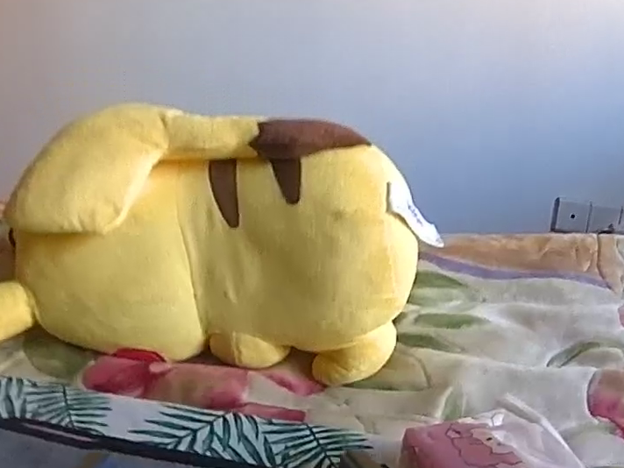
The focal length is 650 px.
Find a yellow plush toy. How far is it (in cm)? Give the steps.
Pixel: (172, 232)
Edge pixels: (153, 350), (166, 109)
Size in pixels = √((166 - 153)² + (350 - 109)²) = 241 px
True size ≈ 21.8 cm
Depth = focal length · true size / size in pixels = 650 · 21.8 / 241 = 58.8 cm
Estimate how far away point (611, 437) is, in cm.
46.4
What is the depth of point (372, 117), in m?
1.460
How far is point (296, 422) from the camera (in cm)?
47.9
